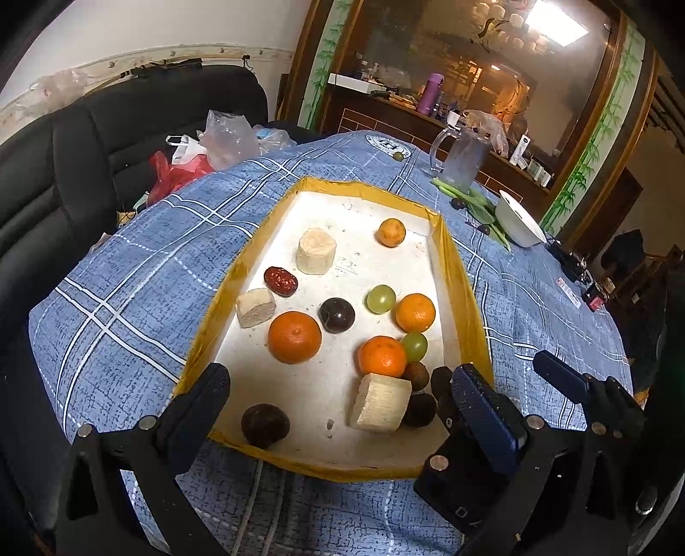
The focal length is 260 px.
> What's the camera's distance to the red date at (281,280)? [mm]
The distance from the camera to the red date at (281,280) is 205 mm.
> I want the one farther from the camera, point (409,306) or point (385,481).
Seen from the camera, of point (409,306) and point (385,481) the further one is point (409,306).
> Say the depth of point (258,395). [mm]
The depth of point (258,395) is 155 mm.
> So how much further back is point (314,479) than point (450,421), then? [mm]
Relative to point (450,421), point (314,479) is further back by 30 mm.
